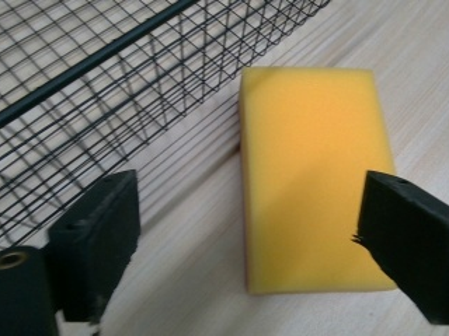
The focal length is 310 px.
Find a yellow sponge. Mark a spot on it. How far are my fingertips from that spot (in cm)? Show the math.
Where the fingertips would meet: pixel (249, 188), depth ~ 11.4 cm
Yellow sponge: pixel (315, 140), depth ~ 14.5 cm
Ahead = object depth - fingertip depth = 14.5 - 11.4 = 3.1 cm
Right of the fingertips ~ 3.4 cm
Down from the fingertips ~ -2.1 cm
Straight-line distance = sqrt(ahead**2 + right**2 + down**2) = sqrt(3.1**2 + 3.4**2 + (-2.1)**2) = 5.1 cm
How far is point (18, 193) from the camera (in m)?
0.154
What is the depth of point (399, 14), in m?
0.219
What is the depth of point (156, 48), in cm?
19.0
